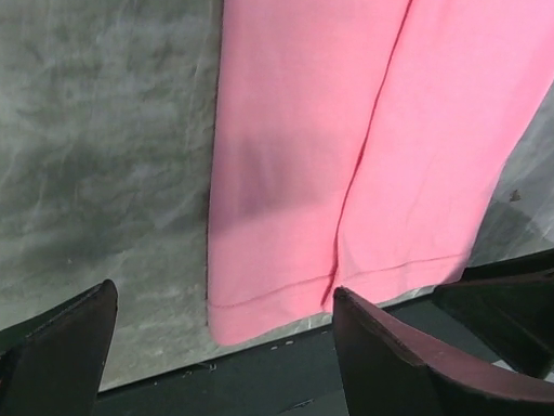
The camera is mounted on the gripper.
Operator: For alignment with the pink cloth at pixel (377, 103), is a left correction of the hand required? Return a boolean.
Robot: False
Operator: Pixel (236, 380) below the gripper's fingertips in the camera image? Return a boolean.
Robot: True.
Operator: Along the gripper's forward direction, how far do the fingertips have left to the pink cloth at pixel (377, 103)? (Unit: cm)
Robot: Approximately 9.8 centimetres.
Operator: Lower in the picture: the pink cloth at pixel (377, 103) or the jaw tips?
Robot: The jaw tips.
